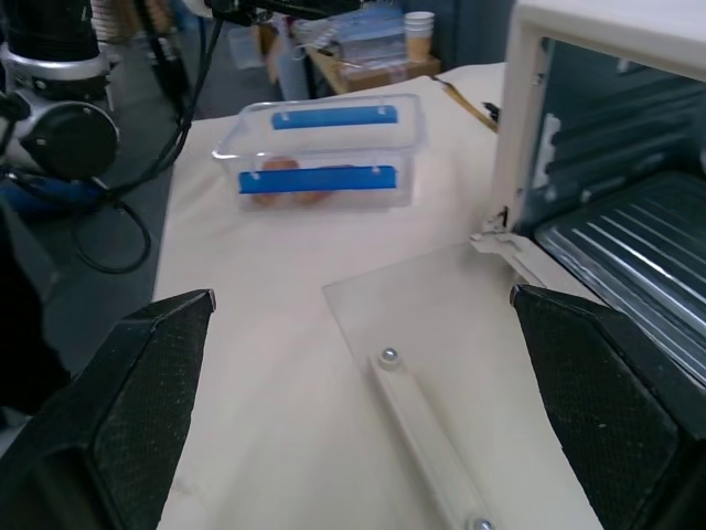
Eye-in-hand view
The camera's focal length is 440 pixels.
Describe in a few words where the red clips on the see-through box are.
The clips are blue, not red.
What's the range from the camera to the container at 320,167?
0.397m
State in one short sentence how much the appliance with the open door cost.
I can't tell its price from the photo.
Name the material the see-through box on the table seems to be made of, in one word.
Plastic
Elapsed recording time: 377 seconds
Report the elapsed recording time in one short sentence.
The elapsed recording time is 377 seconds.
